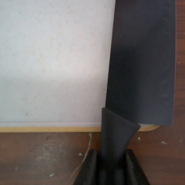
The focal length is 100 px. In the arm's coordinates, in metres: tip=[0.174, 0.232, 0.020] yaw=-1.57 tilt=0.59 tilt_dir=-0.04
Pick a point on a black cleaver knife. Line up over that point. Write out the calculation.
Black cleaver knife: at (141, 64)
Going straight down, the gripper lands at: (106, 152)
Offset right in the image ≈ 0.036 m
Offset up in the image ≈ 0.079 m
Image right, in the arm's axes = (cos(yaw), sin(yaw)) = (cos(-1.57), sin(-1.57)) = (0.001, -1.000)
Image up, in the arm's axes = (-sin(yaw), cos(yaw)) = (1.000, 0.001)
Move = offset right · image right + offset up · image up = 0.036 · (0.001, -1.000) + 0.079 · (1.000, 0.001) = (0.079, -0.036) m
New position = tip + move = (0.174, 0.232) + (0.079, -0.036) = (0.253, 0.196) m
Length of the move = √(0.079² + (-0.036)²) = 0.087 m
Lined up already (within 0.02 m)? 0.087 ≥ 0.02, so no
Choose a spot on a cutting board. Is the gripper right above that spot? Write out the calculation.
Cutting board: at (27, 64)
Going straight down, the gripper lands at: (106, 152)
Offset right in the image ≈ -0.079 m
Offset up in the image ≈ 0.078 m
Image right, in the arm's axes = (cos(yaw), sin(yaw)) = (cos(-1.57), sin(-1.57)) = (0.001, -1.000)
Image up, in the arm's axes = (-sin(yaw), cos(yaw)) = (1.000, 0.001)
Move = offset right · image right + offset up · image up = -0.079 · (0.001, -1.000) + 0.078 · (1.000, 0.001) = (0.078, 0.079) m
New position = tip + move = (0.174, 0.232) + (0.078, 0.079) = (0.252, 0.311) m
Length of the move = √(0.078² + 0.079²) = 0.111 m
Lined up (within 0.02 m)? 0.111 ≥ 0.02, so no
